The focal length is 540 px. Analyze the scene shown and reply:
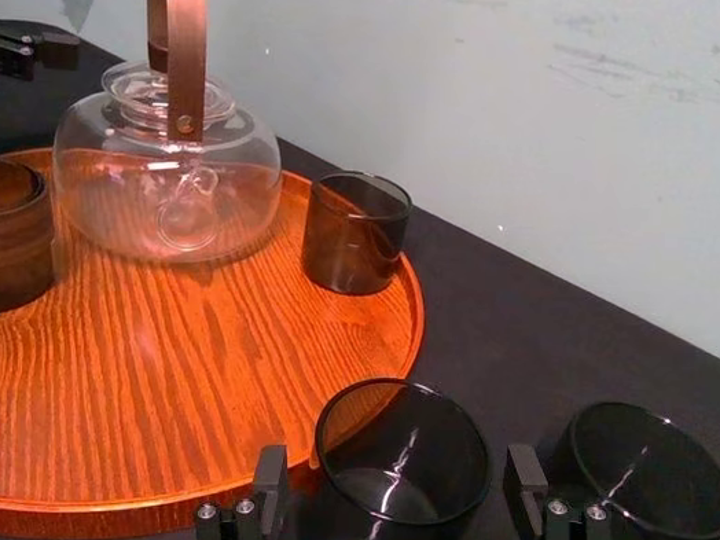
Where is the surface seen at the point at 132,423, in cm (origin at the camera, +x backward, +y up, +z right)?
(-24.2, -6.9, -10.2)

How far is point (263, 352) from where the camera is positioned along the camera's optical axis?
0.976 ft

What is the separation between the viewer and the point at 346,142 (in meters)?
0.539

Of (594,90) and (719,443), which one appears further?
(594,90)

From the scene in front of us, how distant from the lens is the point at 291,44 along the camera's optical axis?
1.782 ft

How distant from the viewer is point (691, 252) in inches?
14.93

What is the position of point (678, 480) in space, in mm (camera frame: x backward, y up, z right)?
(-220, -90, 136)

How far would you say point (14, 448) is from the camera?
0.727ft

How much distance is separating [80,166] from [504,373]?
0.277 m

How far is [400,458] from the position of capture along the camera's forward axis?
0.777 feet

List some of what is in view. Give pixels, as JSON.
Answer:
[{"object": "glass", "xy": [403, 460]}]

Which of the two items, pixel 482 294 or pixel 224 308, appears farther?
pixel 482 294

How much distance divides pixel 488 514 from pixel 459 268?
8.39 inches

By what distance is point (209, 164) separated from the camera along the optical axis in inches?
12.68

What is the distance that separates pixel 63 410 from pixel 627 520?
0.773ft

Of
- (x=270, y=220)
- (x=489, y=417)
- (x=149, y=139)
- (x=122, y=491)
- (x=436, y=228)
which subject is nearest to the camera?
(x=122, y=491)

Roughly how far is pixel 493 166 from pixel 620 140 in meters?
0.100

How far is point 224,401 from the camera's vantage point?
26.3cm
